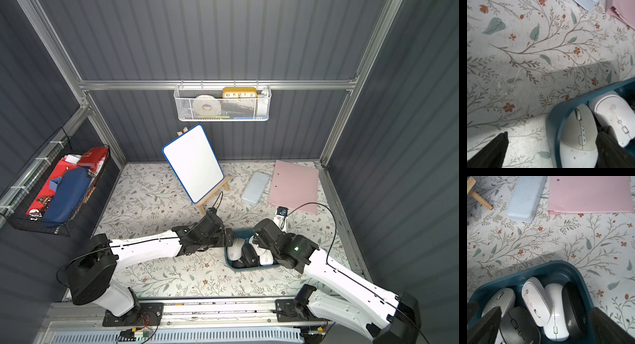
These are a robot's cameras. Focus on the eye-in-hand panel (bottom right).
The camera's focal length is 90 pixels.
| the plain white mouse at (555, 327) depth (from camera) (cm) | 18.6 |
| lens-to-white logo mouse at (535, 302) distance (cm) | 18.2 |
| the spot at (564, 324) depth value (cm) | 18.4 |
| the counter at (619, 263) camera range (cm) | 24.3 |
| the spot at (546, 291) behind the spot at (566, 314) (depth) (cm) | 3.5 |
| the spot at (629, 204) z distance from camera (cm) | 27.4 |
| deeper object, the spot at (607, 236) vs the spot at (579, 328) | spot at (607, 236) |
